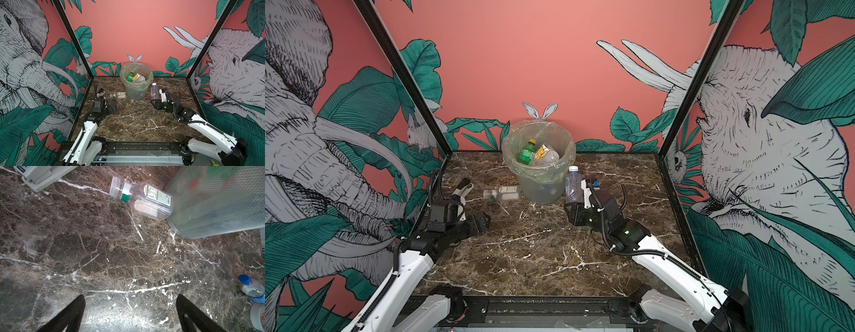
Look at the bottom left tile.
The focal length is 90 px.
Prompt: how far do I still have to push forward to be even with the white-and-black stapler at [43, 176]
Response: 16.3 cm more.

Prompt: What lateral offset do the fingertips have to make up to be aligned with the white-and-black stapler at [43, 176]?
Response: Probably 16.9 cm left.

